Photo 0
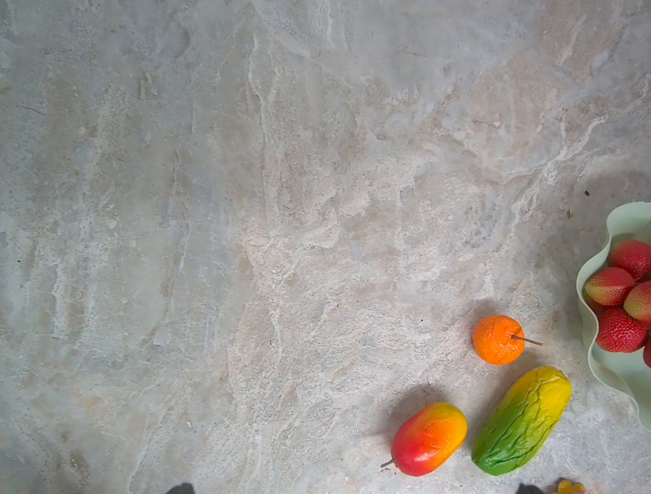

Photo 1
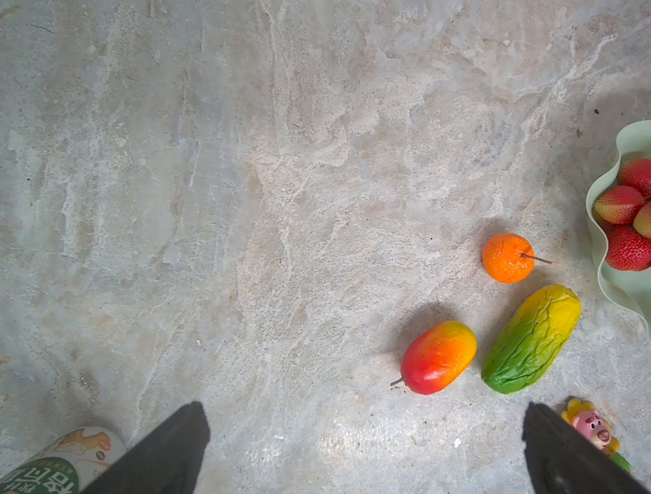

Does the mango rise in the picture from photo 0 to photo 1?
yes
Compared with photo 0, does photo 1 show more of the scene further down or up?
down
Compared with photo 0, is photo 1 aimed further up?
no
